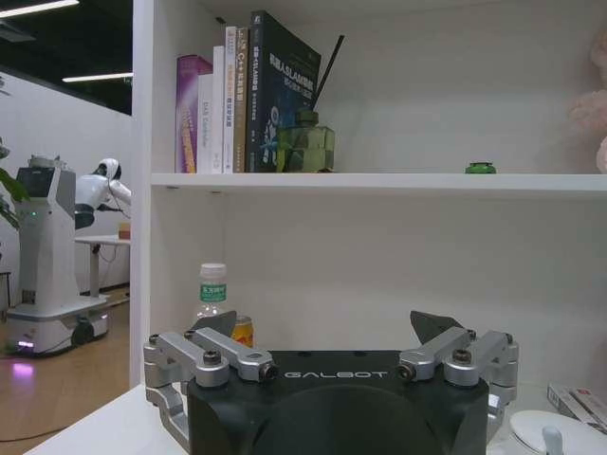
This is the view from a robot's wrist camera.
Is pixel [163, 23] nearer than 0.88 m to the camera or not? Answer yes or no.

Yes

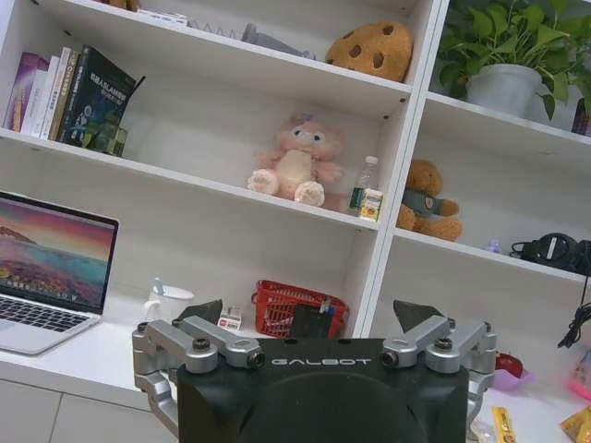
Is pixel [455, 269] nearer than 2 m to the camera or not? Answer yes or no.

Yes

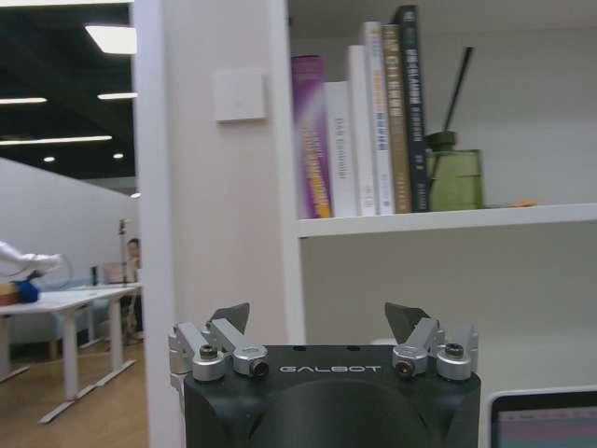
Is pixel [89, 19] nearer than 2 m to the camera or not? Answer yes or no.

No

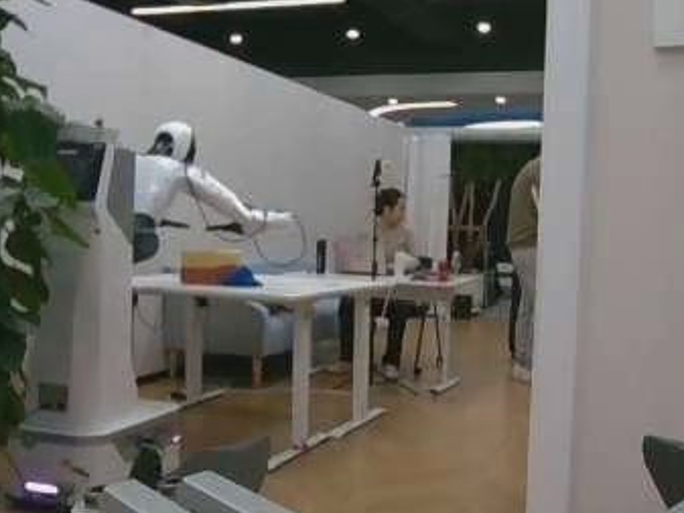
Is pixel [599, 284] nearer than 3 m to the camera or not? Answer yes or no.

Yes

